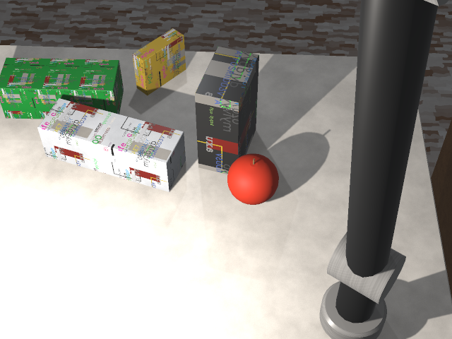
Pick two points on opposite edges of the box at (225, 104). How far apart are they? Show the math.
True size ≈ 18.9 cm
Edges: (222, 173), (228, 49)
Apparent size = √((228 - 222)² + (173 - 49)²) = 124 px
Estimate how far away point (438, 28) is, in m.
2.460
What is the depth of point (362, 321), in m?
0.886
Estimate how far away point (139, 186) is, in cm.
107.2
